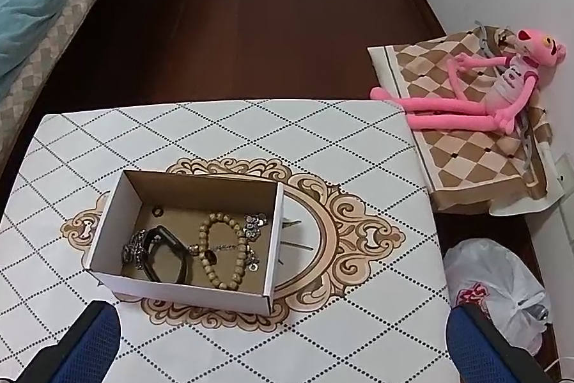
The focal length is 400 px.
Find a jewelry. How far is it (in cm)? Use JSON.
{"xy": [215, 217], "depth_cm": 44.2}
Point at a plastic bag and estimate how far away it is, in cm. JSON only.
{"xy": [485, 275], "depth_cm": 71.3}
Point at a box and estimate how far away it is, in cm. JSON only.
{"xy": [187, 200], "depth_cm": 43.9}
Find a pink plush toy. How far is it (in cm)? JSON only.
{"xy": [535, 50], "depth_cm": 65.0}
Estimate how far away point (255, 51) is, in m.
1.31
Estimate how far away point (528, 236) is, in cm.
82.6
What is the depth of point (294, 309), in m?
0.39
